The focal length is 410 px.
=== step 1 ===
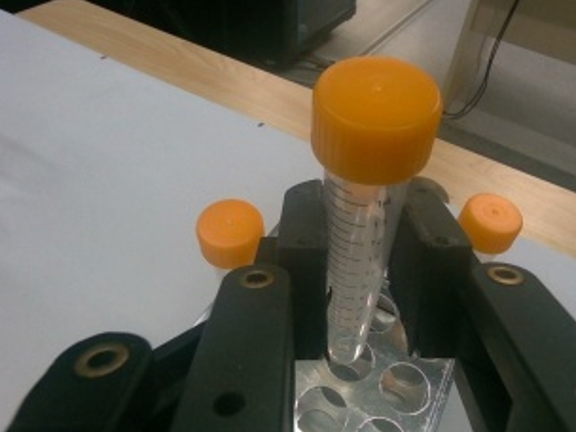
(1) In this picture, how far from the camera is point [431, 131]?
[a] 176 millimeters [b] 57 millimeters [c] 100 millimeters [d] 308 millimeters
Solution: [b] 57 millimeters
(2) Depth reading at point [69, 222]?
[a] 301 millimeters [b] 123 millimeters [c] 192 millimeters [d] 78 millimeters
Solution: [a] 301 millimeters
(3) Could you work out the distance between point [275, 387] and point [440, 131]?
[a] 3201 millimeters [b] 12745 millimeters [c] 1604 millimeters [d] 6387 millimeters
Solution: [c] 1604 millimeters
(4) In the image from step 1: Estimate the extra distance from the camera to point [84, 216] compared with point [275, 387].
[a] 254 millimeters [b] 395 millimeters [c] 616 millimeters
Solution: [a] 254 millimeters
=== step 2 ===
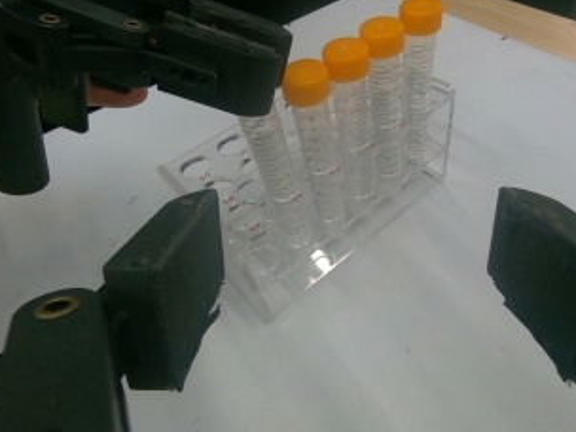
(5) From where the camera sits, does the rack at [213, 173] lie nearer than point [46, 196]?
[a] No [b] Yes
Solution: [b] Yes
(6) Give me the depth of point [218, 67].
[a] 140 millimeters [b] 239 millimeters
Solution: [a] 140 millimeters
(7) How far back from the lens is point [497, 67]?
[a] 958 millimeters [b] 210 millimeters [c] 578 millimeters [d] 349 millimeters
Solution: [d] 349 millimeters
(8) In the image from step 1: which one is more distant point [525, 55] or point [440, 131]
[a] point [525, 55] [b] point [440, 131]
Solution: [a] point [525, 55]
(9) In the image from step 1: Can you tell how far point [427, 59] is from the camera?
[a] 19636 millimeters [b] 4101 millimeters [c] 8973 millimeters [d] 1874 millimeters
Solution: [d] 1874 millimeters
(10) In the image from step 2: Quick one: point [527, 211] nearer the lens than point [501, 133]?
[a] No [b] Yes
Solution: [b] Yes
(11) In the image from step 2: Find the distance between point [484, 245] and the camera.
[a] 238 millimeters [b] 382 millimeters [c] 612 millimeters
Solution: [a] 238 millimeters
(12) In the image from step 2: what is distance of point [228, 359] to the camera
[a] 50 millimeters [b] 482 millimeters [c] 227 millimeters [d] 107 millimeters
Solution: [c] 227 millimeters
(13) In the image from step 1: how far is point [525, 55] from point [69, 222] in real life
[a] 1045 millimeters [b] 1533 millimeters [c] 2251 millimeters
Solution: [c] 2251 millimeters
